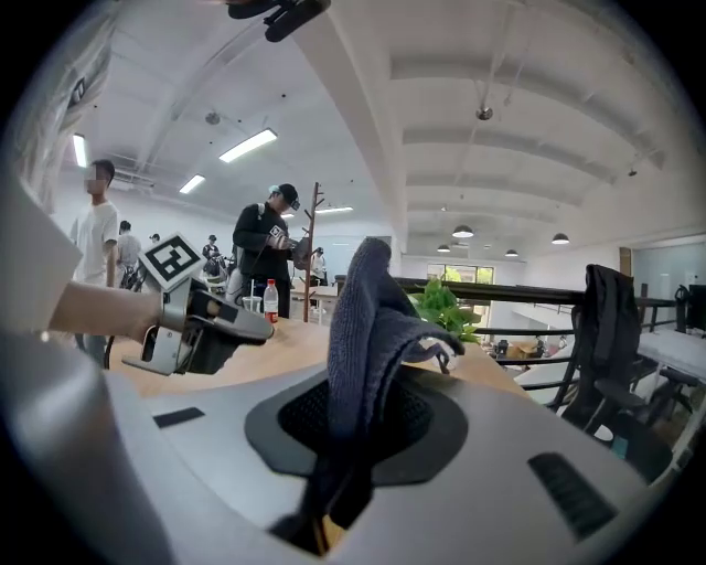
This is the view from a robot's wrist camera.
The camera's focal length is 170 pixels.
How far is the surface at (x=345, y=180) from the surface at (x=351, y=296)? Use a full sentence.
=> The distance from the surface at (x=345, y=180) to the surface at (x=351, y=296) is 4.69 m.
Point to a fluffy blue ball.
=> The camera can't see the fluffy blue ball from here.
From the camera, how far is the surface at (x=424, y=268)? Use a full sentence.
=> In camera coordinates, the surface at (x=424, y=268) has a depth of 6.26 m.
